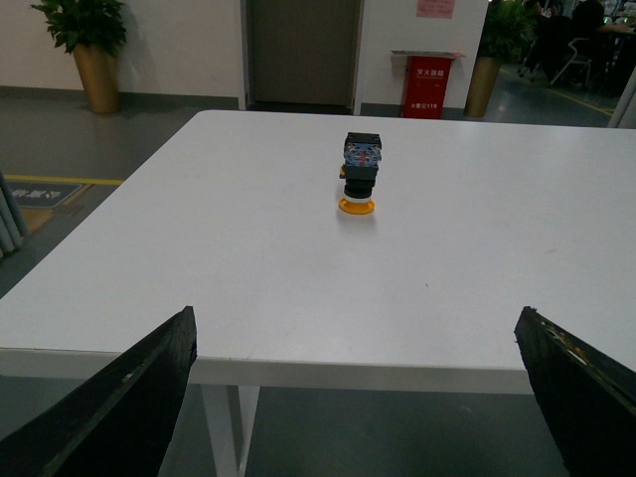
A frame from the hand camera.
> Could you figure out which of the point at (569,211) and the point at (81,341) is farther away? Use a full sentence.
When the point at (569,211) and the point at (81,341) are compared by camera distance, the farther is the point at (569,211).
> How far does the point at (60,316) lie from the point of view of this shot? Use a full sentence.
The range from the camera to the point at (60,316) is 281 mm.
> Distance between the point at (60,316) and the point at (477,337) please
Use a full sentence.
Between the point at (60,316) and the point at (477,337), the distance is 297 mm.
> What's the distance to the point at (568,328) from the camera position? Use a full sentence.
Looking through the camera, the point at (568,328) is about 293 mm away.
> Give me the range from the camera to the point at (64,343). Use a full sentence.
The camera depth at the point at (64,343) is 259 mm.
